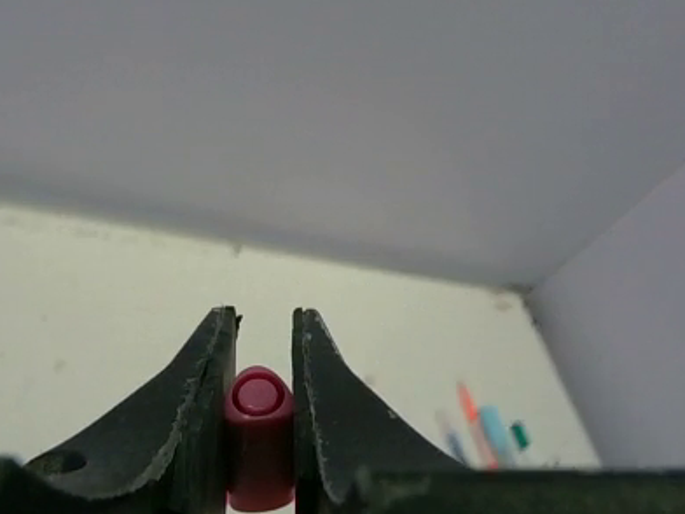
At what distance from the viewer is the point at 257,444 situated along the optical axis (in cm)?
11.7

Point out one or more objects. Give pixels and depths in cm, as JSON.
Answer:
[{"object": "stubby red pen cap", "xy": [257, 434], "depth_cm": 11.5}]

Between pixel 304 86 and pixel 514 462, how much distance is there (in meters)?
0.461

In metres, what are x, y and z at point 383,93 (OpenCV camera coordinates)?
(0.038, -0.155, 0.640)

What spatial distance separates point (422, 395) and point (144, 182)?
14.47 inches

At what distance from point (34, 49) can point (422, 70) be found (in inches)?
13.27

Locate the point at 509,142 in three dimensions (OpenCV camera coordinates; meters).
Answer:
(0.181, -0.126, 0.745)

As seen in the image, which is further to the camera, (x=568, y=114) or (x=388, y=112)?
(x=568, y=114)

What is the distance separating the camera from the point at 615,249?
93.2 centimetres

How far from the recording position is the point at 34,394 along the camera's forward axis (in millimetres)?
520

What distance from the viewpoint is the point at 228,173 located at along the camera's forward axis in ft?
2.203

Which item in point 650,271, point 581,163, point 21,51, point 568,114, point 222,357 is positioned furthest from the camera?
point 650,271

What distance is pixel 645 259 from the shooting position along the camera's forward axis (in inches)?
35.16

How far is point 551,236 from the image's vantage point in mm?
918

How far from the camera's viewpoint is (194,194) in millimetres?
683

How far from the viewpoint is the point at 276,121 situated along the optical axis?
0.634 metres

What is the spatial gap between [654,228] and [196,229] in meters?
0.582

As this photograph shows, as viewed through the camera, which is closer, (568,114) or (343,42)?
(343,42)
